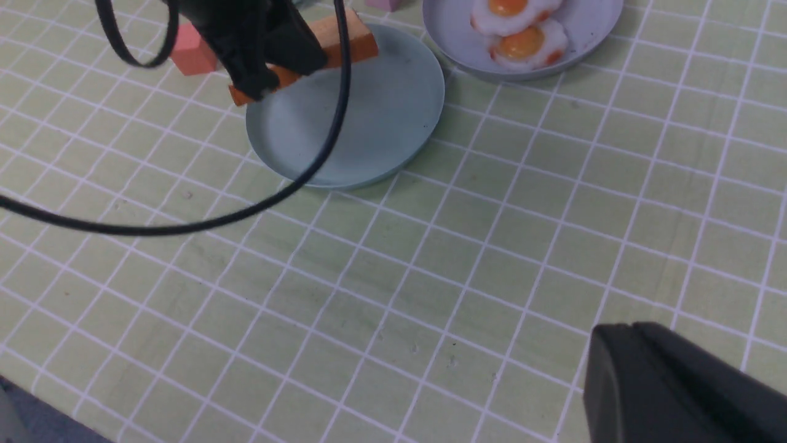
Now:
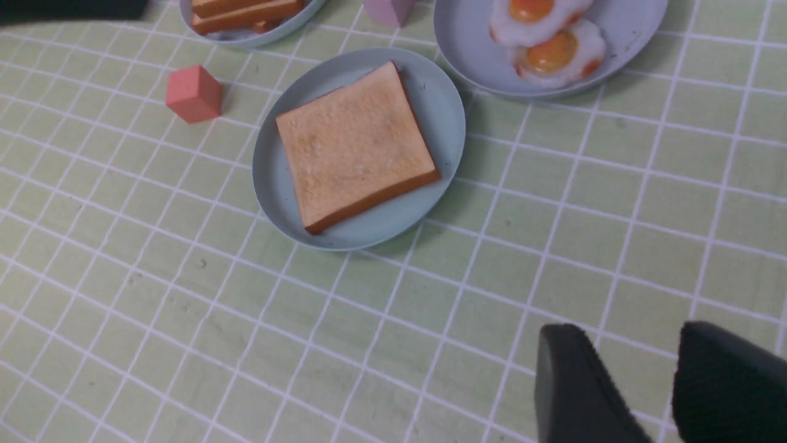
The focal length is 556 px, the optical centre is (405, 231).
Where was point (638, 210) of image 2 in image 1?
[583, 173]
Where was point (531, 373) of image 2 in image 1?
[484, 294]
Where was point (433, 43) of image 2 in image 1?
[420, 27]
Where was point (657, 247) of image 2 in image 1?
[597, 202]
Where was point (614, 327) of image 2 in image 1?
[555, 261]
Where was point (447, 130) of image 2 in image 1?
[427, 98]
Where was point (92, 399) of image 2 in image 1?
[66, 308]
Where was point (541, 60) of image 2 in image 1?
[512, 48]
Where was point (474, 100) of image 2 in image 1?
[452, 77]
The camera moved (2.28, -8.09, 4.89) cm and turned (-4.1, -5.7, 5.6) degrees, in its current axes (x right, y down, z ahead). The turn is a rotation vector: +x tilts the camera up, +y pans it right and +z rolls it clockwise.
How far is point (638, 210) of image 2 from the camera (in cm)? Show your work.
Same point in image 1: (583, 173)
Lens distortion: small
Without the rotation = (583, 173) rotated by (4.1, 5.7, -5.6) degrees = (640, 109)
Parallax in y = 109 - 210 = -101 px
Pixels from centre = 109 - 231 = -122 px
Depth = (focal length * move down - pixels from centre * move ahead) / parallax = (556 * (-8.09) - (-122) * 4.89) / (-101) = (-4498.04 - (-596.58)) / (-101) = -3901.46 / (-101) = 38.6 cm
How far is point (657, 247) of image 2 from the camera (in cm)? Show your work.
Same point in image 1: (597, 202)
Lens distortion: small
Without the rotation = (597, 202) rotated by (4.1, 5.7, -5.6) degrees = (657, 138)
Parallax in y = 138 - 247 = -109 px
Pixels from centre = 138 - 231 = -93 px
Depth = (focal length * move down - pixels from centre * move ahead) / parallax = (556 * (-8.09) - (-93) * 4.89) / (-109) = (-4498.04 - (-454.77)) / (-109) = -4043.27 / (-109) = 37.1 cm
